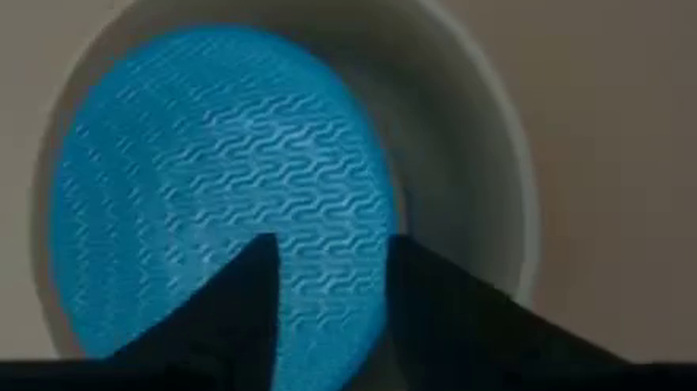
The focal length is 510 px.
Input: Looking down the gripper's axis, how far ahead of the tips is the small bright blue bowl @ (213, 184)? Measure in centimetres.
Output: ~3.4cm
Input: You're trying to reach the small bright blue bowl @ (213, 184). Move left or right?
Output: left
